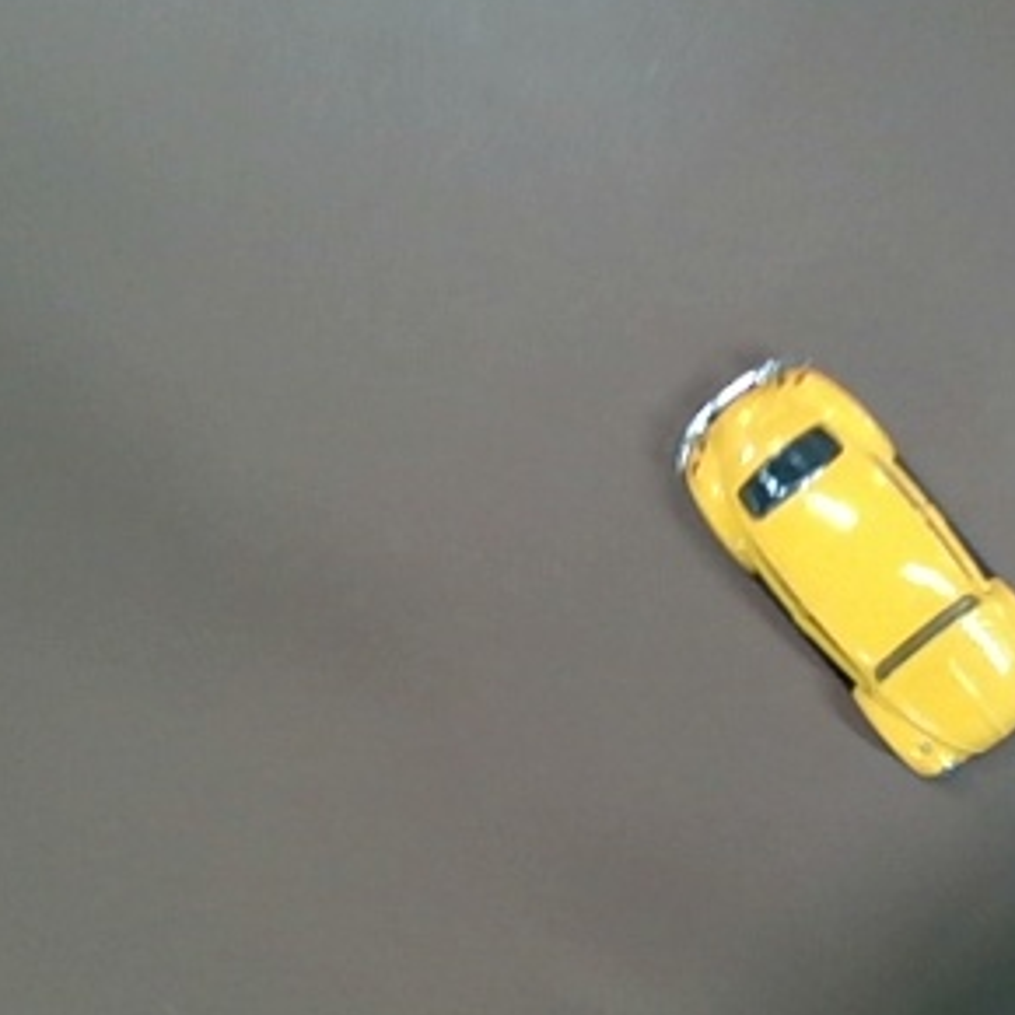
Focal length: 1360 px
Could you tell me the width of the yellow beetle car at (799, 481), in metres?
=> about 0.043m
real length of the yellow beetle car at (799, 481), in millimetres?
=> about 110mm
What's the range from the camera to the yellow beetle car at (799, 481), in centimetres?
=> about 31.3cm
